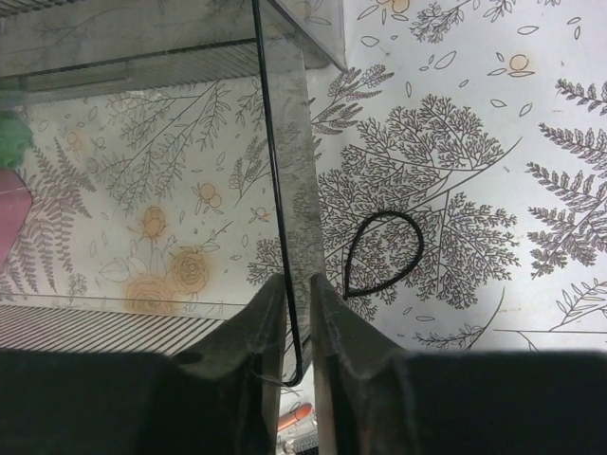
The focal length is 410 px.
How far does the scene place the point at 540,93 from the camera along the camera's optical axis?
18.6 centimetres

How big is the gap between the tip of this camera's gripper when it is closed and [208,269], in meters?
0.118

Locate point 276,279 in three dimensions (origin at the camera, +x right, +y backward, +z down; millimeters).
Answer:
(-9, -134, 17)

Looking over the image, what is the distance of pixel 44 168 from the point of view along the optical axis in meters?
0.285

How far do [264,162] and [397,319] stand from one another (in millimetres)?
114

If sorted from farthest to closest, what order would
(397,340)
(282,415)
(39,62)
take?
1. (39,62)
2. (282,415)
3. (397,340)

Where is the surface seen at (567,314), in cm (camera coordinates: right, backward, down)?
(12.5, -19.3, 4.1)

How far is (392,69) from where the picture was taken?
205mm

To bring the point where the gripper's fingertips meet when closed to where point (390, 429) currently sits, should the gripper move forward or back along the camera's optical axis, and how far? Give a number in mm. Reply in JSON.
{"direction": "back", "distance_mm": 112}

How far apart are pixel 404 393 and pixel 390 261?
18.8 centimetres

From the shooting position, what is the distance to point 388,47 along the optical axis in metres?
0.204

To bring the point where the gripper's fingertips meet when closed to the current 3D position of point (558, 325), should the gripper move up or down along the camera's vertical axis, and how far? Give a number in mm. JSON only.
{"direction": "down", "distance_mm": 27}

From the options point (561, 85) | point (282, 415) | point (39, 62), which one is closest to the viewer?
point (561, 85)

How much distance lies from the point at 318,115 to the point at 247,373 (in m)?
0.179

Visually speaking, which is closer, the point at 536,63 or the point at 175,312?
the point at 536,63

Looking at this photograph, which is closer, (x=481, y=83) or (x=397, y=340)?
(x=481, y=83)

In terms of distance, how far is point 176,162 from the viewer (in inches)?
9.85

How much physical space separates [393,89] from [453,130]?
36 millimetres

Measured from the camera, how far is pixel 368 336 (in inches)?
3.49

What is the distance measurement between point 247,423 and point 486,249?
174 mm

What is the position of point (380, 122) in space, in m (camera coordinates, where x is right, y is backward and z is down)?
(0.039, -0.210, -0.053)

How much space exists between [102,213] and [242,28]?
15.0cm

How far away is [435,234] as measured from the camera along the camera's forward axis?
0.681 feet

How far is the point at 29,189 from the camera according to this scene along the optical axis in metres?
0.291

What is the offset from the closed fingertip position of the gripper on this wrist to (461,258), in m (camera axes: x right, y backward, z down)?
(0.081, -0.056, -0.005)

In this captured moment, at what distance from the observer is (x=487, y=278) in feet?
0.663

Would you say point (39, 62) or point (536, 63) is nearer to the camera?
point (536, 63)
